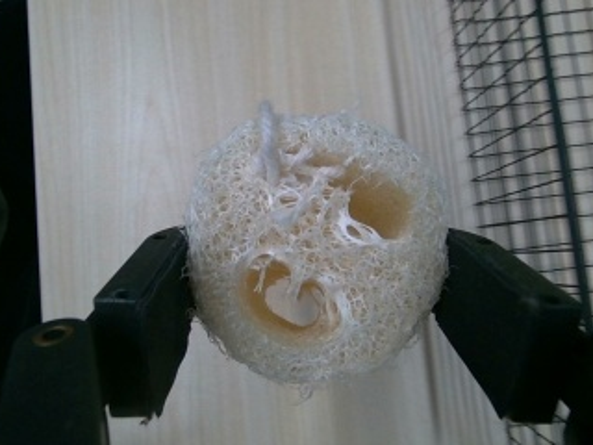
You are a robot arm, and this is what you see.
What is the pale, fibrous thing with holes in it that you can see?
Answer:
It is a loofah.
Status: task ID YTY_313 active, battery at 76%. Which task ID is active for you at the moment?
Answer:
YTY_313
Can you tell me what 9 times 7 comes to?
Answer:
Nine times seven is 63.
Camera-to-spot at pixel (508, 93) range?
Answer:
23.3 centimetres
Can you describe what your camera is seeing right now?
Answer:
My black gripper is holding a cream loofah with a white string over a pale wooden surface, with a dark wire mesh object off to the right.
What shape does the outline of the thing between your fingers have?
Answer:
Its outline is roughly round.
